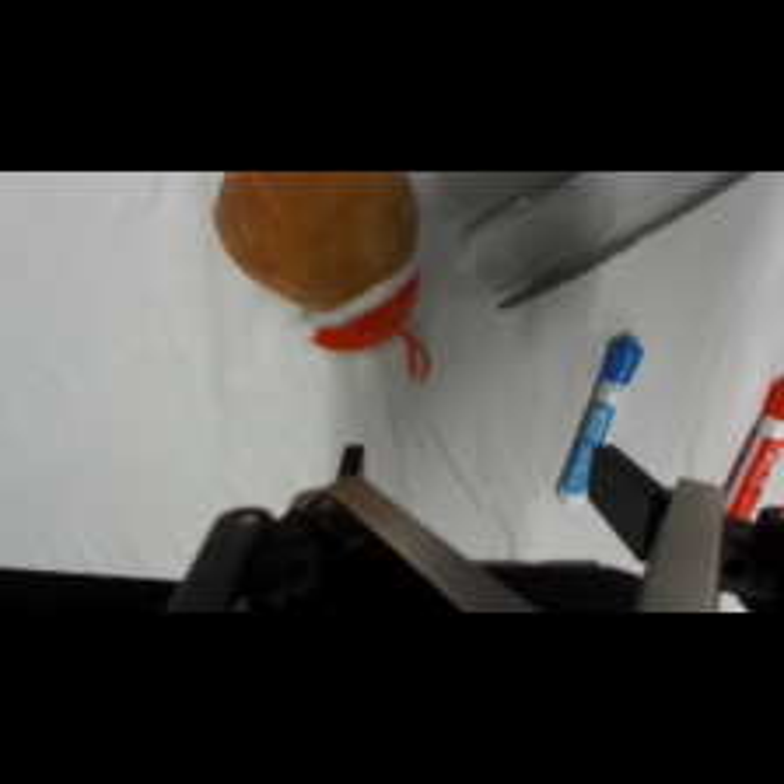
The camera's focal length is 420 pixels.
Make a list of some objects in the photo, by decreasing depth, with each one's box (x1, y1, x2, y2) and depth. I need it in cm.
red marker: [724, 382, 784, 522], 29.2 cm
blue marker: [556, 336, 644, 508], 27.3 cm
black metal tongs: [466, 172, 752, 308], 26.3 cm
brown plush toy: [217, 172, 430, 382], 20.1 cm

